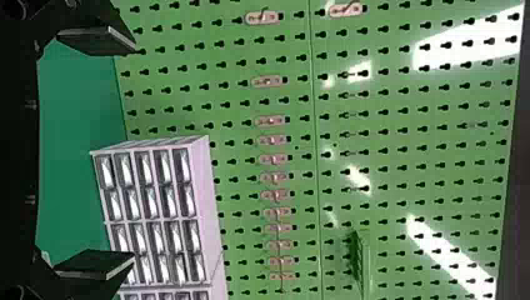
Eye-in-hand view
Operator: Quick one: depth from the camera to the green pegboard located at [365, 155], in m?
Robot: 0.707 m.
